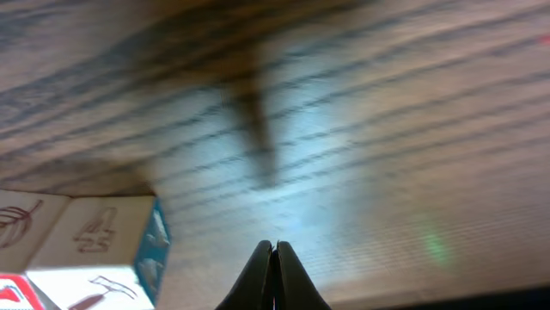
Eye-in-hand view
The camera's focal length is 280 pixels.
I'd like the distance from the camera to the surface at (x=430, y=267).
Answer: 15.4 cm
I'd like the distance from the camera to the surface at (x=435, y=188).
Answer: 11.3 cm
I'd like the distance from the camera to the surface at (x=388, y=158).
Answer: 10.1 cm
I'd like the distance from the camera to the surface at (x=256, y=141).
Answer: 9.2 cm
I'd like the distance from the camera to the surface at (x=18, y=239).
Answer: 8.7 cm
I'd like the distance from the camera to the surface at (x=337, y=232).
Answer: 12.8 cm
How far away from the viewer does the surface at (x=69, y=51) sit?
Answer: 7.0 cm
